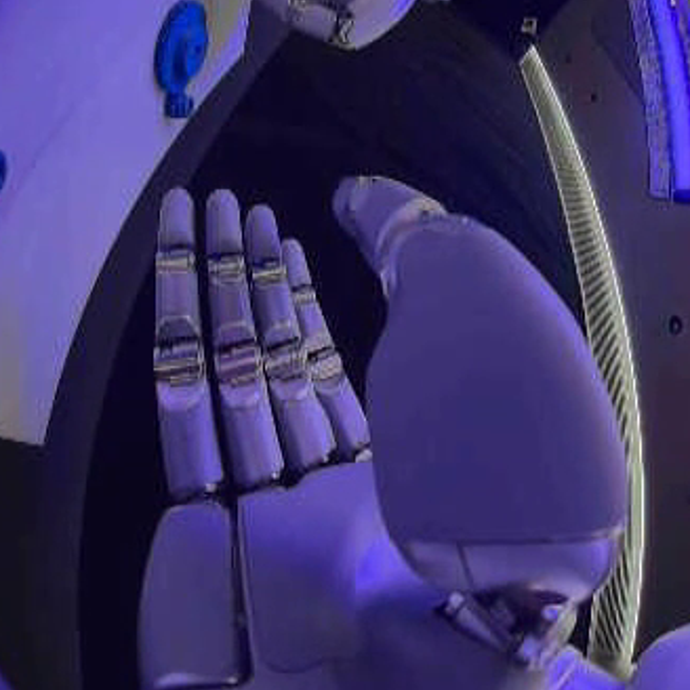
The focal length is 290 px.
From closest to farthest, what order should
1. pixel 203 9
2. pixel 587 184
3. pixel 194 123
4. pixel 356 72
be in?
pixel 203 9 → pixel 194 123 → pixel 356 72 → pixel 587 184

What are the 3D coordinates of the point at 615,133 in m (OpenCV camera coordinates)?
(1.592, -0.957, 0.964)

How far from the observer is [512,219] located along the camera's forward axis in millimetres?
1124

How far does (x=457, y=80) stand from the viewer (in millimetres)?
1180

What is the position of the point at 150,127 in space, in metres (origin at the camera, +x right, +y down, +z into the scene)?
(-0.170, -0.137, 0.179)

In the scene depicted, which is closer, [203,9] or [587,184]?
[203,9]

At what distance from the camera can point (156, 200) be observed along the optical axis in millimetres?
262

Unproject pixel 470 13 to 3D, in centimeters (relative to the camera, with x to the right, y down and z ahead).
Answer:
(97.6, -216.7, 149.0)

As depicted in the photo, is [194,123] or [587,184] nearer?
[194,123]

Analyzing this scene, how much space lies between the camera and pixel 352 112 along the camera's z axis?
85.7 cm

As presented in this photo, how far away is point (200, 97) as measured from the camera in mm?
244

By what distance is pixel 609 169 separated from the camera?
104.9cm

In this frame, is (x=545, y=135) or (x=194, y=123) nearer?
(x=194, y=123)

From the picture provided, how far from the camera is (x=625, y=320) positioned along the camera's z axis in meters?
1.00

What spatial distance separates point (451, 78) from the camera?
1.16m

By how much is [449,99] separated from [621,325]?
132.7 cm

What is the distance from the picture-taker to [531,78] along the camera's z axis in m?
1.60

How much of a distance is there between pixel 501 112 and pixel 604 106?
2.388 feet

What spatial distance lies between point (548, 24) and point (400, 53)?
5.725 feet

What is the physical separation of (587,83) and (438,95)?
1.26m

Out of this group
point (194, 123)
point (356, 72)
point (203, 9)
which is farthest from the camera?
point (356, 72)

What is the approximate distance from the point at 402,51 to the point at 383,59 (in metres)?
0.18

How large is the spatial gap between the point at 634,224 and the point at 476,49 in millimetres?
1444
